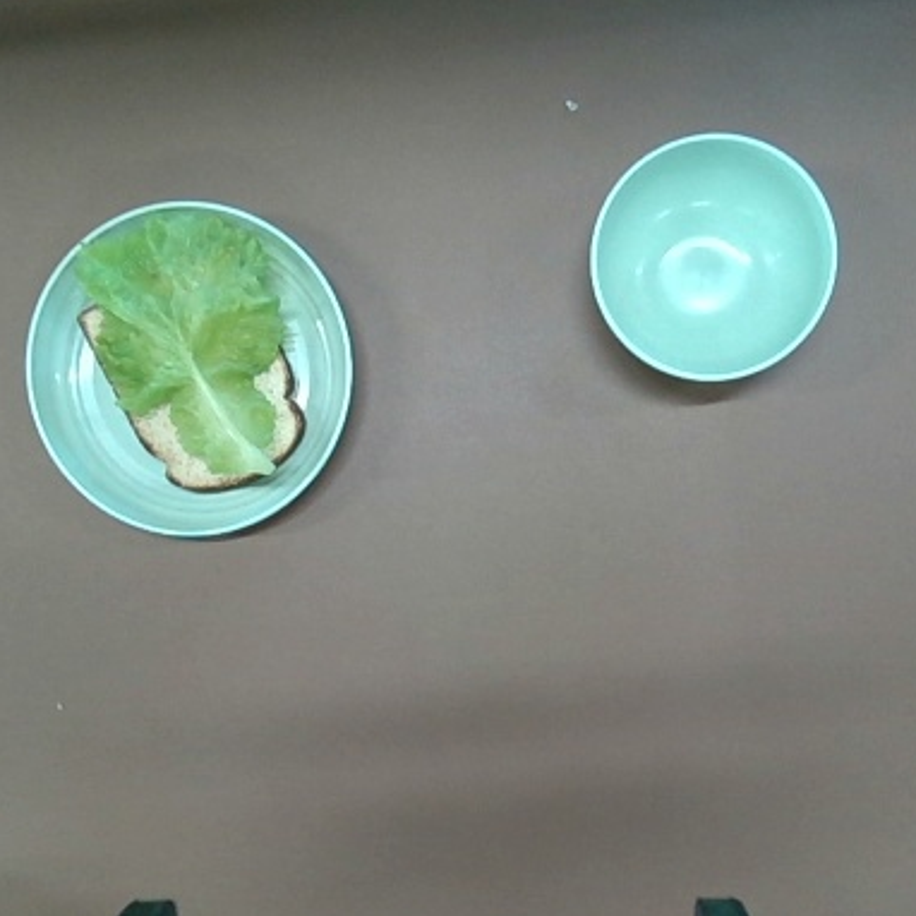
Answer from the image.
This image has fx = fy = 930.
What would you say the width of the green bowl at pixel (715, 233) is? I need it in centimetres. Tell me briefly. The breadth of the green bowl at pixel (715, 233) is about 13.4cm.
How far does the camera sit from the green bowl at pixel (715, 233)? I need it in centimetres. Tell me briefly. Relative to the camera, the green bowl at pixel (715, 233) sits at a depth of 54.5cm.
